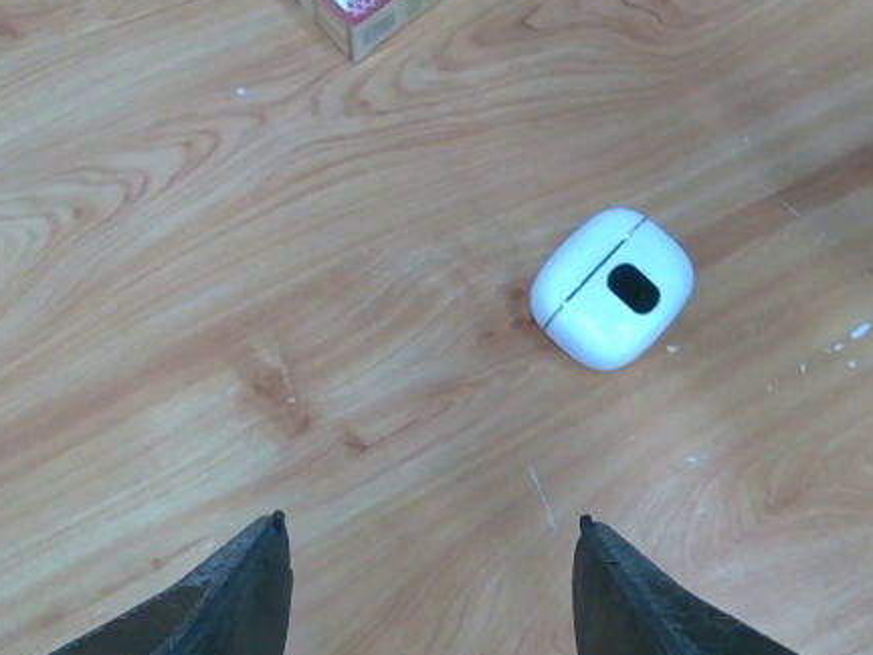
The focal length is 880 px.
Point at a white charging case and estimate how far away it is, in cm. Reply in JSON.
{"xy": [611, 290], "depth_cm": 28.8}
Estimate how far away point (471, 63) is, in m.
0.330
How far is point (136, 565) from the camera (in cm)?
28.8
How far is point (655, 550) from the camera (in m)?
0.297
